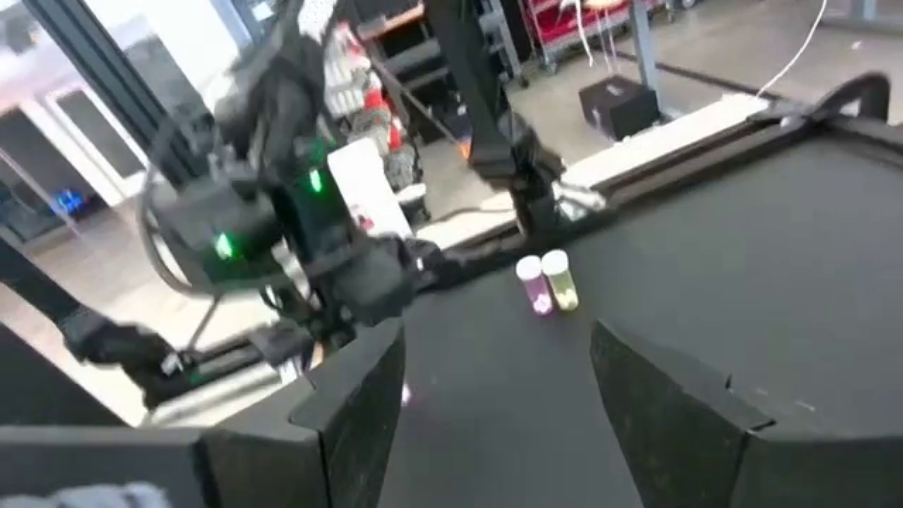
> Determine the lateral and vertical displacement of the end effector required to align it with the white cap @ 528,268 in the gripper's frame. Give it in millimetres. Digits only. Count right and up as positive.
[68, -128]
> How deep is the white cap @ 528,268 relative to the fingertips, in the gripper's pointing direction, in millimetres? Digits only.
355
